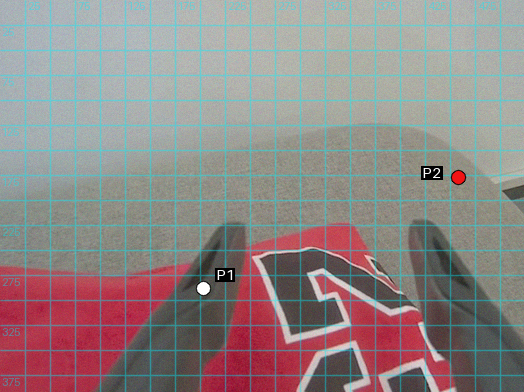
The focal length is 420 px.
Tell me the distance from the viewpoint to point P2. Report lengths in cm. 25.9 cm.
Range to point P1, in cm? 8.5 cm.
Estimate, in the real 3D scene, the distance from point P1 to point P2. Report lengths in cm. 22.7 cm.
